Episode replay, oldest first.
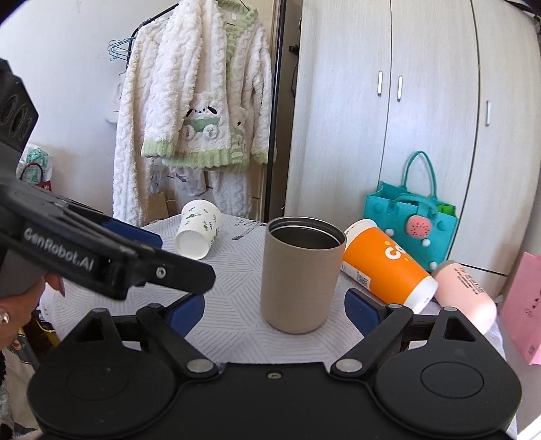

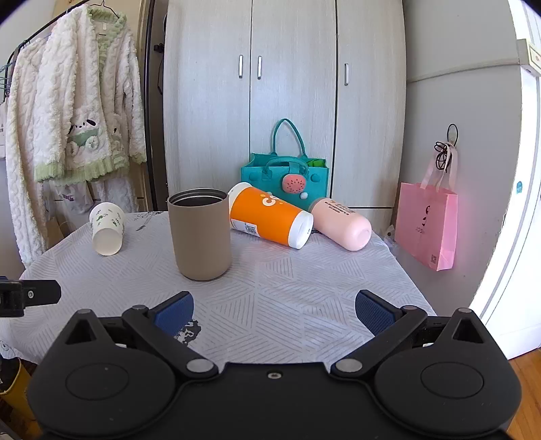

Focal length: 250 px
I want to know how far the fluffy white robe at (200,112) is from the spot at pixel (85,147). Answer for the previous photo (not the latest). 90.2 centimeters
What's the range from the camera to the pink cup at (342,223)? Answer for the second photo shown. 38.7 centimeters
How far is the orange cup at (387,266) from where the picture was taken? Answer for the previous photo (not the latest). 28.2 centimeters
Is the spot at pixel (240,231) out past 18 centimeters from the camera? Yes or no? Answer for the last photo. Yes
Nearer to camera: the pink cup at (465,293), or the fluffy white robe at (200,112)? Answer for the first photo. The pink cup
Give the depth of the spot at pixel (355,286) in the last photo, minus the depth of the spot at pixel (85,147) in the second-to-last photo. -72.6 centimeters
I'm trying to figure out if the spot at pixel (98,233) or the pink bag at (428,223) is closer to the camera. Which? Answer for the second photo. The spot at pixel (98,233)
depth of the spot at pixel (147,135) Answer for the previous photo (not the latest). 63.1 centimeters
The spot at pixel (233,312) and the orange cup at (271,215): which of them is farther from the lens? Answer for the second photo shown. The orange cup at (271,215)
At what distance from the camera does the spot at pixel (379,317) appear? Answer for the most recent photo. 9.9 centimeters
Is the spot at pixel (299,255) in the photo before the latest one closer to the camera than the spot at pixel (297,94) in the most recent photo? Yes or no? Yes
